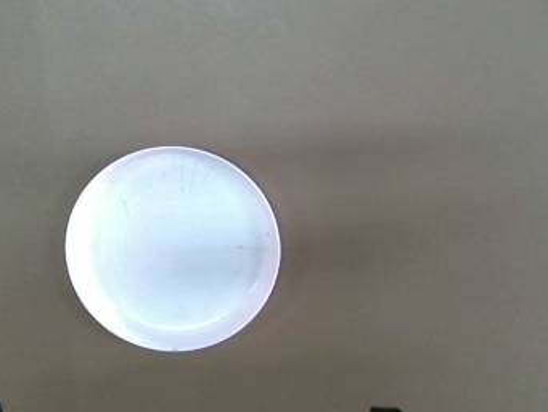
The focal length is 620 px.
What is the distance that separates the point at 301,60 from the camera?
1.712ft

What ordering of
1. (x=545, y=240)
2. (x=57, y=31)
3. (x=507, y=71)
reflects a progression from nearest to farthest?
(x=57, y=31) < (x=507, y=71) < (x=545, y=240)

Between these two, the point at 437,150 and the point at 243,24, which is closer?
the point at 243,24

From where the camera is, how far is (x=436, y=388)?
1.973 ft

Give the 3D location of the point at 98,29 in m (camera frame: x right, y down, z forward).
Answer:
(-0.145, -0.145, 0.502)

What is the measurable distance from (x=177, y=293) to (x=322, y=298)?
0.131 metres

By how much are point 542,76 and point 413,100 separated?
11.2 cm

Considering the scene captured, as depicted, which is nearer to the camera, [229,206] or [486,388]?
[229,206]

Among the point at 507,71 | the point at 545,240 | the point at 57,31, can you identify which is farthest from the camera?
the point at 545,240

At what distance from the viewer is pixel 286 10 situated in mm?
511

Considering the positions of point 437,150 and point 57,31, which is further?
point 437,150

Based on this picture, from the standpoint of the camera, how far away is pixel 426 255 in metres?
0.570

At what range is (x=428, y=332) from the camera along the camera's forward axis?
588 mm

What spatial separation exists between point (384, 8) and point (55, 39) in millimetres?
274

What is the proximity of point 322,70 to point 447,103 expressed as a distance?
0.368ft

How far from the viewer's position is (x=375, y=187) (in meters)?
0.552

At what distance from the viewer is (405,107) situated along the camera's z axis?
21.18 inches

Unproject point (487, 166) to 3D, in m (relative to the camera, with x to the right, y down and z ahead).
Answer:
(0.186, -0.035, 0.556)

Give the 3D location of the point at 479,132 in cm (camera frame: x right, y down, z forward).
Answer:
(17.7, -6.3, 54.9)

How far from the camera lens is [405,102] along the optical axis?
21.14 inches

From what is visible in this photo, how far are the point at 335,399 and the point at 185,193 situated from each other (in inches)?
9.58

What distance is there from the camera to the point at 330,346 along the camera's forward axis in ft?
1.913

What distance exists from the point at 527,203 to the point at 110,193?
368mm
